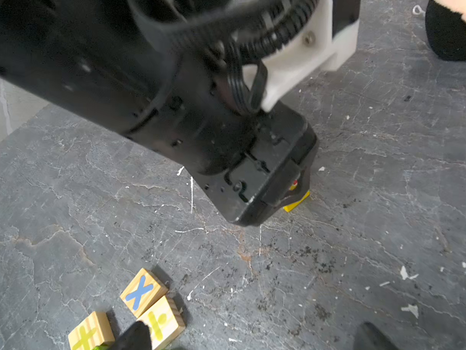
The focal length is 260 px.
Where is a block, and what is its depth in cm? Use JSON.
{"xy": [145, 290], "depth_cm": 23.0}
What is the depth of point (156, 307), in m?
0.220
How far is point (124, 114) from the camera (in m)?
0.097
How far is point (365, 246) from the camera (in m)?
0.215
